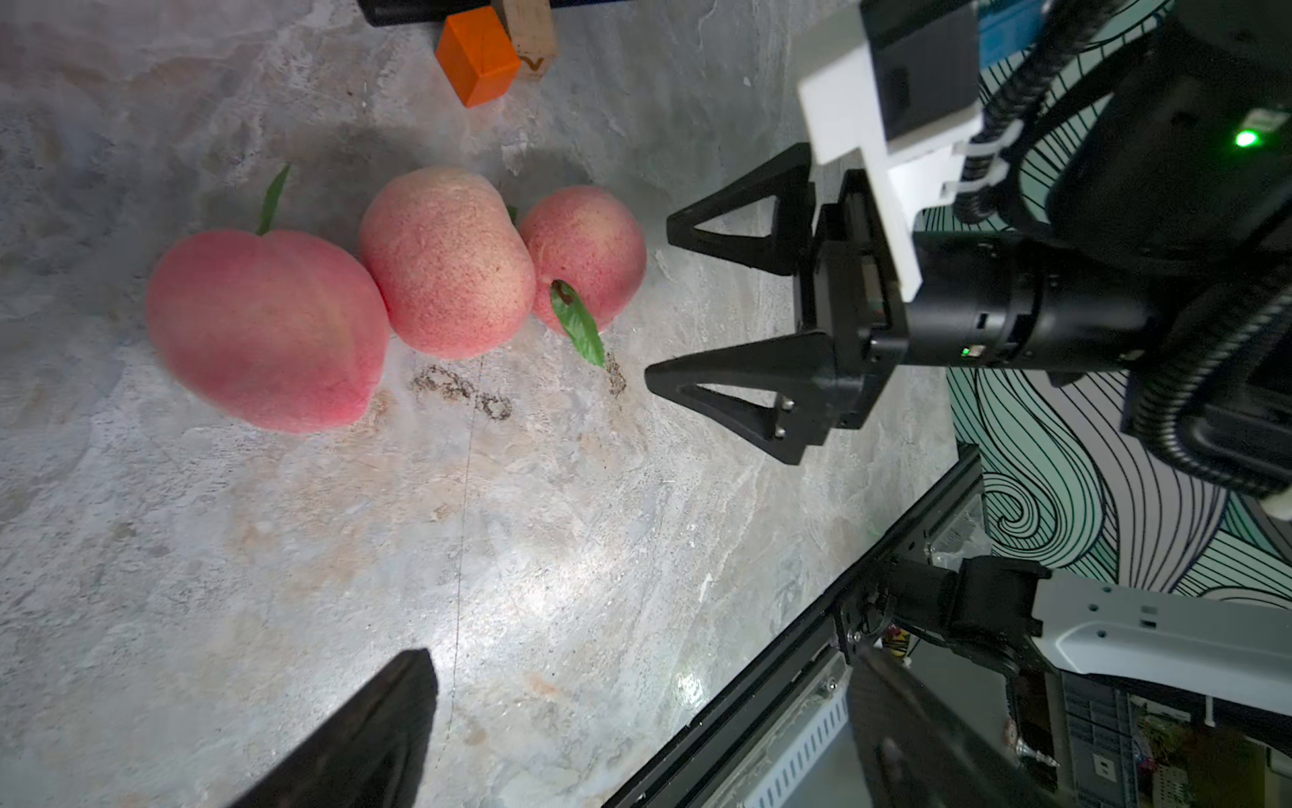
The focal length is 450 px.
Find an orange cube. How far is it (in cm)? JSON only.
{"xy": [478, 57], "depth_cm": 24.2}
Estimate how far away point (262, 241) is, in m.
0.169
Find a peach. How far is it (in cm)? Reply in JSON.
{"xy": [441, 248], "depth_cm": 19.8}
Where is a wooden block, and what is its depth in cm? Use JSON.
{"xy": [535, 54], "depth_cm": 26.2}
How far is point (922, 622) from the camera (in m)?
0.462
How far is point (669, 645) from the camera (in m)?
0.340
